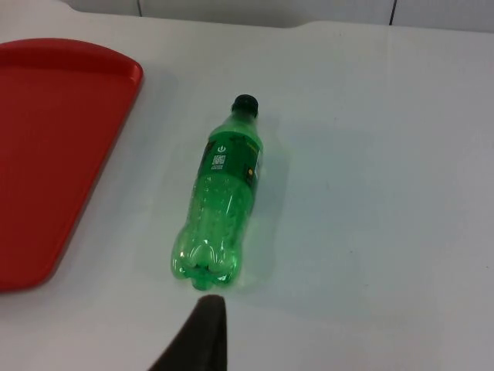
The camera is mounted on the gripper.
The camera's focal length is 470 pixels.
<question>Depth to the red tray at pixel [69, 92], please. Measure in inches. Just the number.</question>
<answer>24.7</answer>
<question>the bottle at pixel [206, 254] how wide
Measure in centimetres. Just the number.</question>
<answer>6.0</answer>
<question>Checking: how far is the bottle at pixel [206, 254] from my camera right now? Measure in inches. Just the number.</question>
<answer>16.1</answer>
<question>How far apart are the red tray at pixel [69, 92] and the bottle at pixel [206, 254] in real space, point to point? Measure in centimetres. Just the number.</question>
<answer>35.1</answer>
